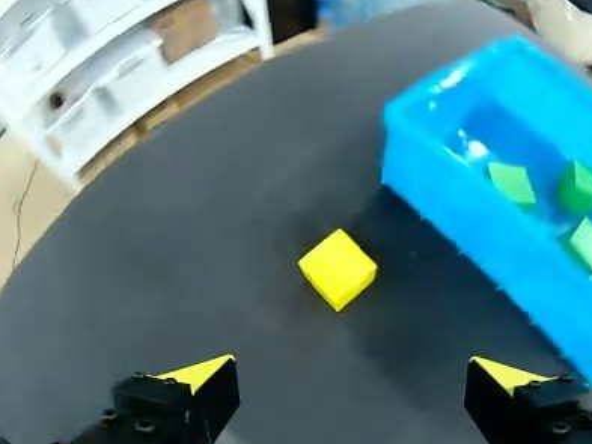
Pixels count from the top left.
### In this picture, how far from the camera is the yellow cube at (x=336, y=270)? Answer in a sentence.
The camera is 16.4 centimeters from the yellow cube at (x=336, y=270).

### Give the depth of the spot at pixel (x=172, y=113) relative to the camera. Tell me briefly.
Looks like 134.1 centimeters.

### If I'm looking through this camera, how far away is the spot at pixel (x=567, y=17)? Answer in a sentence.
It's about 70.2 centimeters away.

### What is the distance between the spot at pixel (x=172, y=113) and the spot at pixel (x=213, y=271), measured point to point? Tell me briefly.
Estimated: 136.1 centimeters.

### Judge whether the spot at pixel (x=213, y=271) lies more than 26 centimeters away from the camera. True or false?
false

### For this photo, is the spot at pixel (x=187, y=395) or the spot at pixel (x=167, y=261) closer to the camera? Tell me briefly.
the spot at pixel (x=187, y=395)

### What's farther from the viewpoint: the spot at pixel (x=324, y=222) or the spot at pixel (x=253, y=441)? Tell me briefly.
The spot at pixel (x=324, y=222), I'd say.

